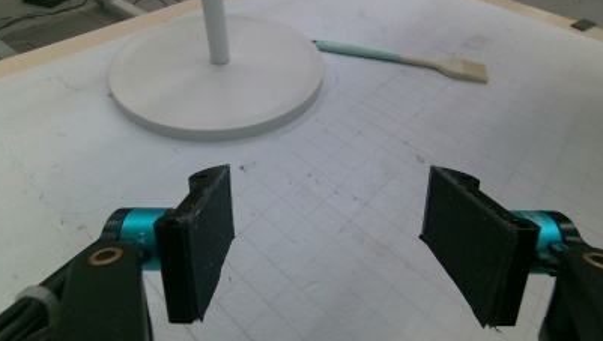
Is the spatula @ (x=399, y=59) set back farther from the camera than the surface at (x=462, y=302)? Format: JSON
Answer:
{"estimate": true}
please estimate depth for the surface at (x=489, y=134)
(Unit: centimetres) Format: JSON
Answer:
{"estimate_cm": 29.9}
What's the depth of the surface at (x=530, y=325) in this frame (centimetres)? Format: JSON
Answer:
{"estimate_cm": 19.0}
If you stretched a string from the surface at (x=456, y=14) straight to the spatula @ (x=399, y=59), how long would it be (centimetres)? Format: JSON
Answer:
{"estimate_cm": 17.6}
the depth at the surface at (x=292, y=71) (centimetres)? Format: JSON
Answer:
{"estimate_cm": 32.3}
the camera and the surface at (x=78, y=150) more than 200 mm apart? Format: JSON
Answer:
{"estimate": true}
